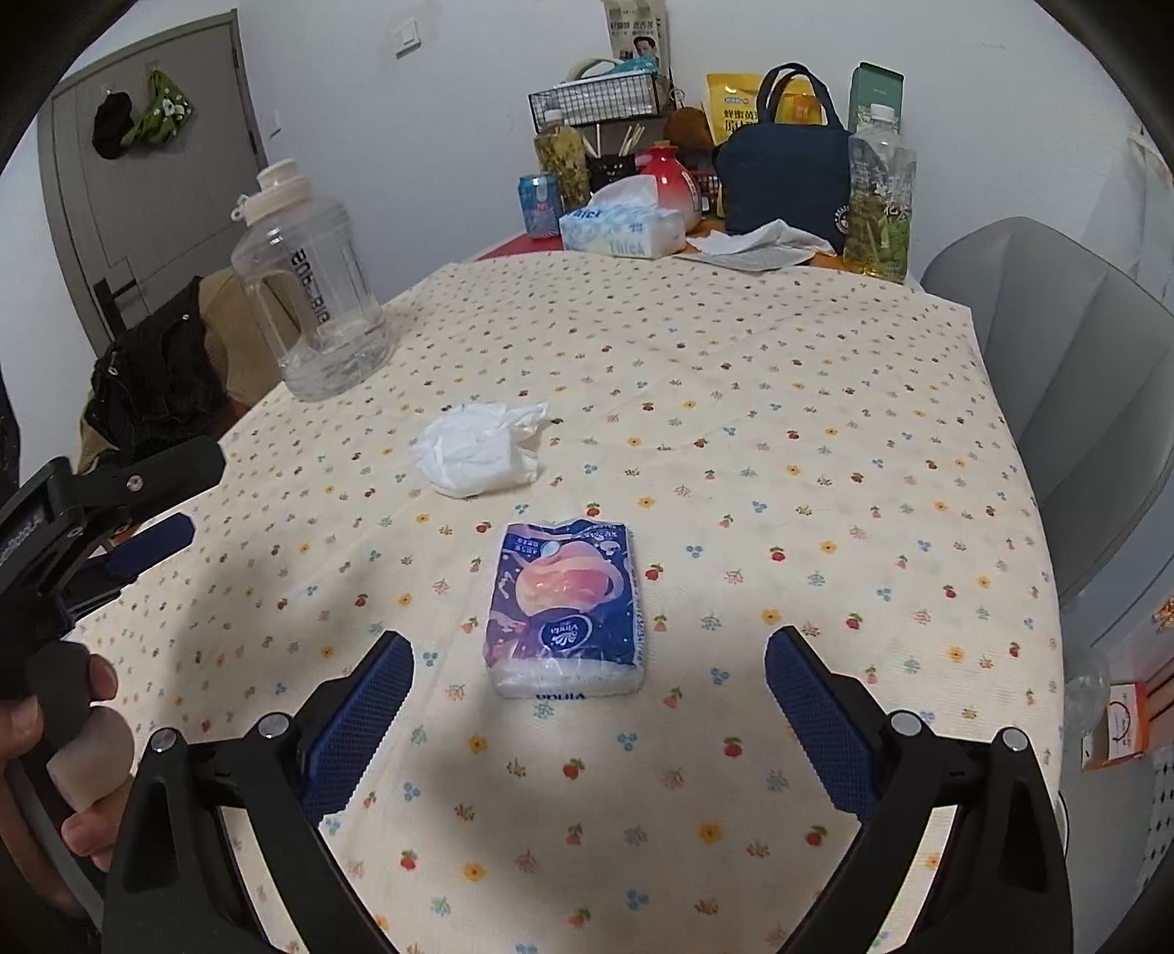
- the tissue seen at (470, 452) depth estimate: 227 mm
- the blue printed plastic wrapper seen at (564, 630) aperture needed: 57 mm
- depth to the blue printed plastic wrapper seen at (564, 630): 159 mm
